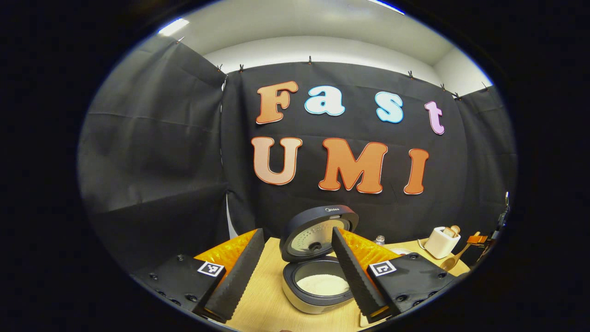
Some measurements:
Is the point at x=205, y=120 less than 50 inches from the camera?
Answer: Yes
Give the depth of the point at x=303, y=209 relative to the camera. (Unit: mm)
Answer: From where the picture was taken, the point at x=303, y=209 is about 833 millimeters away.
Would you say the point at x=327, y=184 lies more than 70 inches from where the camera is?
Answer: No
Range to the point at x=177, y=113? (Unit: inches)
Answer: The point at x=177, y=113 sits 20.1 inches from the camera.
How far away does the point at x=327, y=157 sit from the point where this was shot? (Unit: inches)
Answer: The point at x=327, y=157 lies at roughly 30.6 inches from the camera.
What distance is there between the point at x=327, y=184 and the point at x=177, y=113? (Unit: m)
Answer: The vector from the point at x=327, y=184 to the point at x=177, y=113 has a length of 0.907 meters.
